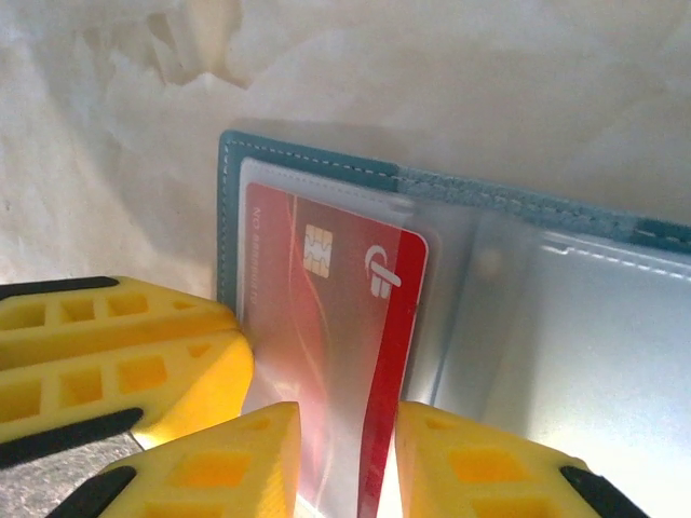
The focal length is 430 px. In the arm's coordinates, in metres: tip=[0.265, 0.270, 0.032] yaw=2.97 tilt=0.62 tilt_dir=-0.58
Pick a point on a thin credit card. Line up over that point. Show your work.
Thin credit card: at (332, 280)
Spot straight below the gripper: (369, 405)
Error right in the image: about -0.012 m
Error up in the image: about 0.028 m
Image right, in the arm's axes = (cos(yaw), sin(yaw)) = (cos(2.97), sin(2.97)) = (-0.985, 0.171)
Image up, in the arm's axes = (-sin(yaw), cos(yaw)) = (-0.171, -0.985)
Move = error right * image right + error up * image up = -0.012 * (-0.985, 0.171) + 0.028 * (-0.171, -0.985) = (0.007, -0.030) m
Target = tip + move = (0.265, 0.270) + (0.007, -0.030) = (0.272, 0.240) m
Length of the move = sqrt(0.007^2 + (-0.030)^2) = 0.031 m
Lined up to begin with (within 0.02 m)? 0.031 >= 0.02, so no
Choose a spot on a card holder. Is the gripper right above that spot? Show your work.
Card holder: at (553, 326)
Spot straight below the gripper: (369, 405)
Error right in the image: about 0.037 m
Error up in the image: about 0.024 m
Image right, in the arm's axes = (cos(yaw), sin(yaw)) = (cos(2.97), sin(2.97)) = (-0.985, 0.171)
Image up, in the arm's axes = (-sin(yaw), cos(yaw)) = (-0.171, -0.985)
Move = error right * image right + error up * image up = 0.037 * (-0.985, 0.171) + 0.024 * (-0.171, -0.985) = (-0.041, -0.017) m
Target = tip + move = (0.265, 0.270) + (-0.041, -0.017) = (0.224, 0.253) m
Length of the move = sqrt((-0.041)^2 + (-0.017)^2) = 0.044 m
Lined up (within 0.02 m)? 0.044 >= 0.02, so no
